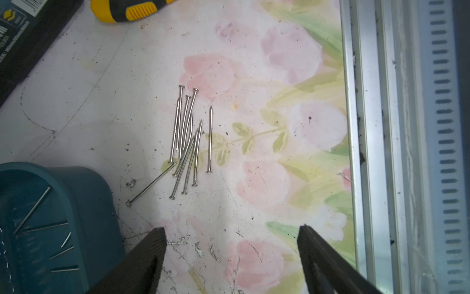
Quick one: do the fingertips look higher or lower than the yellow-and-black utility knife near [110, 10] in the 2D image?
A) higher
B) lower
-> B)
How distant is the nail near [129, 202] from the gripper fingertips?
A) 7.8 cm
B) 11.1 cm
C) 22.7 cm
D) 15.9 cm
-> D)
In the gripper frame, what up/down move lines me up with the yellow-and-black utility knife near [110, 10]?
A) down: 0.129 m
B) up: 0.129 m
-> B)
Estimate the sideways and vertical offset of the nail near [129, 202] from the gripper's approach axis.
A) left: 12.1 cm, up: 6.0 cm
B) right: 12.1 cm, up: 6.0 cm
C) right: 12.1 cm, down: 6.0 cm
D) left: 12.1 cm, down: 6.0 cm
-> D)
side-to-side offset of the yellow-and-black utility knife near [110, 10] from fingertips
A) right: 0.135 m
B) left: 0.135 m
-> B)
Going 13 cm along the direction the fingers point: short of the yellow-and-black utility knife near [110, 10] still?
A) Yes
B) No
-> A)
